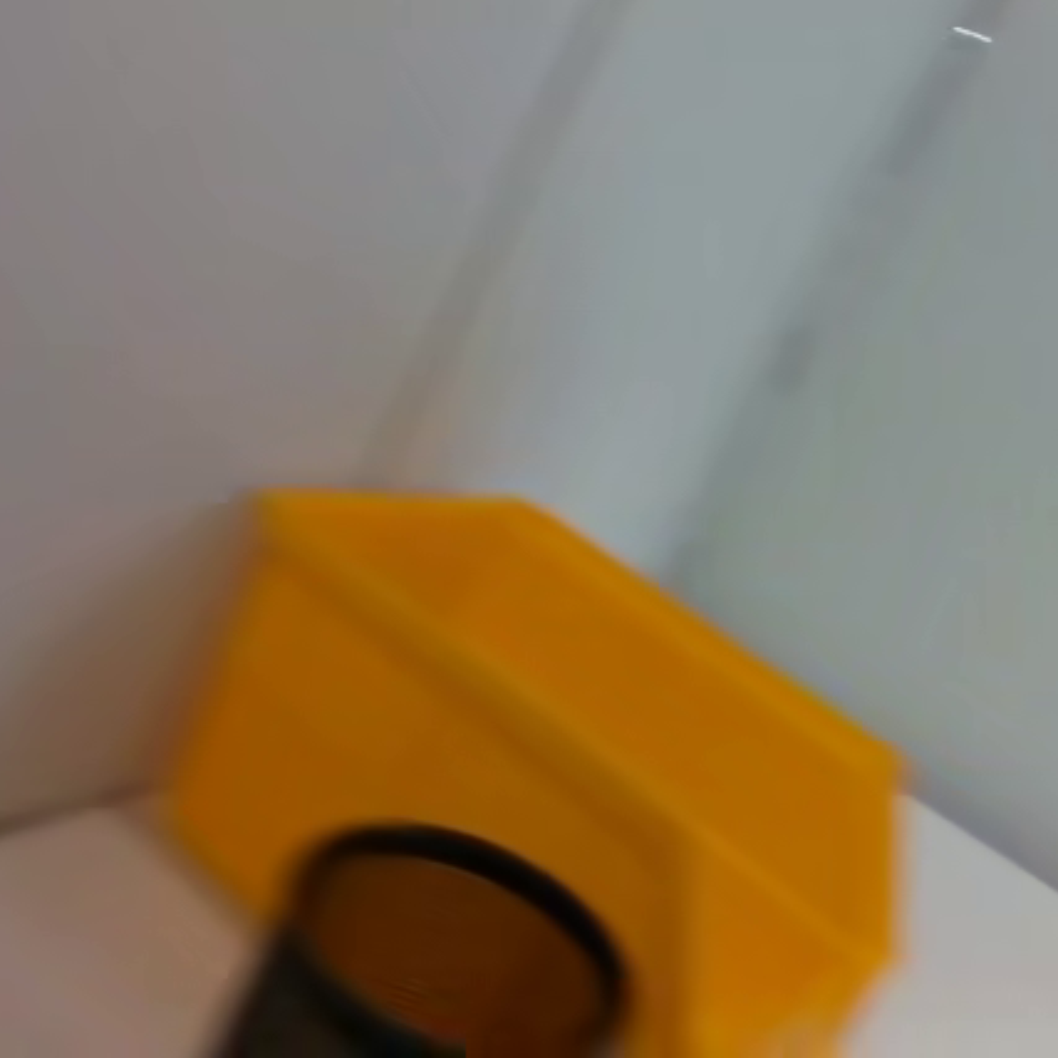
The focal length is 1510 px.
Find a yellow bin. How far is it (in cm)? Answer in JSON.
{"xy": [442, 660], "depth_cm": 43.1}
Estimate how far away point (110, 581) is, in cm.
44.5
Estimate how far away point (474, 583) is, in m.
0.576
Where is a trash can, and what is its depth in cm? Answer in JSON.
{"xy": [424, 945], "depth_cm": 37.0}
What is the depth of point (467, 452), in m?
0.585
